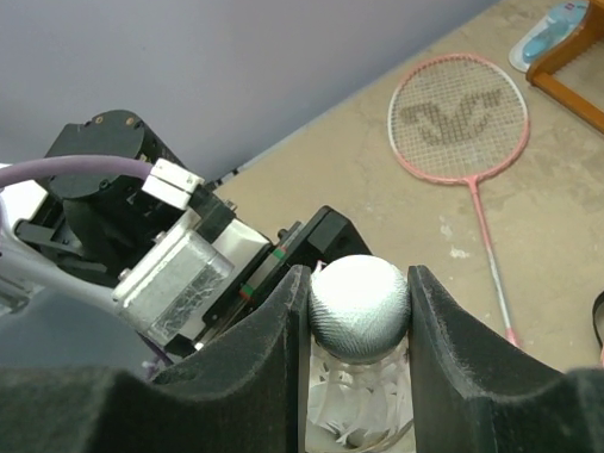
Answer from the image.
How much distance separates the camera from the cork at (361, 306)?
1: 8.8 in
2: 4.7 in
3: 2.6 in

2

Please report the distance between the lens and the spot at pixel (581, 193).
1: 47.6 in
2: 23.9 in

2

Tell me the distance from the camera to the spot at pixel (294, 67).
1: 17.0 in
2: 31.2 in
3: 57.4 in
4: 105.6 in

2

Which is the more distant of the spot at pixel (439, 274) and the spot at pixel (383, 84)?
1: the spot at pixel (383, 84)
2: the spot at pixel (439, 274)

1

